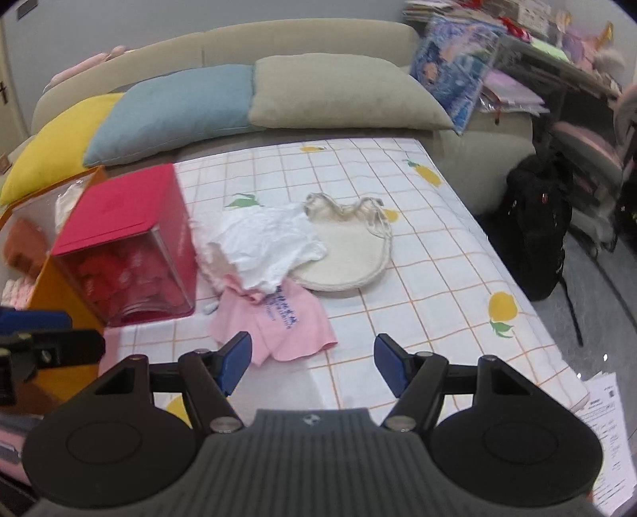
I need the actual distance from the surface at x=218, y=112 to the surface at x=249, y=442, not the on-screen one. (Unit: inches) around 25.5 inches
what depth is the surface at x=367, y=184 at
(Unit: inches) around 17.8 inches
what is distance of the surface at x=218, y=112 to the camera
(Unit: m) around 0.552 metres
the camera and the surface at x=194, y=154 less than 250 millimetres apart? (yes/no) no
